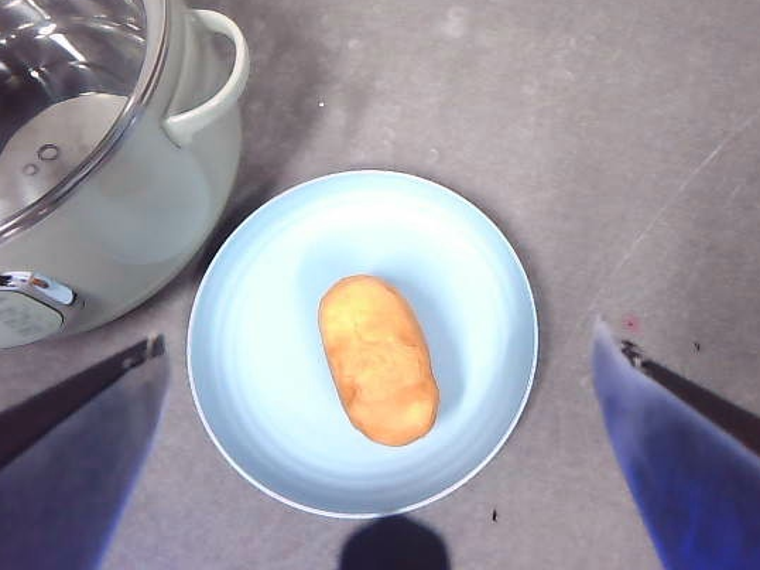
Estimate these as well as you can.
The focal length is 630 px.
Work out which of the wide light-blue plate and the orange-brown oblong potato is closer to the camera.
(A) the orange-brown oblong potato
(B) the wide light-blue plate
A
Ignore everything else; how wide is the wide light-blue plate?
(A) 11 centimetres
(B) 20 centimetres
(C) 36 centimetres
B
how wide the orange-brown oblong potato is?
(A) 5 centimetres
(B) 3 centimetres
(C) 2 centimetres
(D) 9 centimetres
A
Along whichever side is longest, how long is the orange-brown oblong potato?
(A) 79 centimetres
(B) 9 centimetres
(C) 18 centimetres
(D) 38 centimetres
B
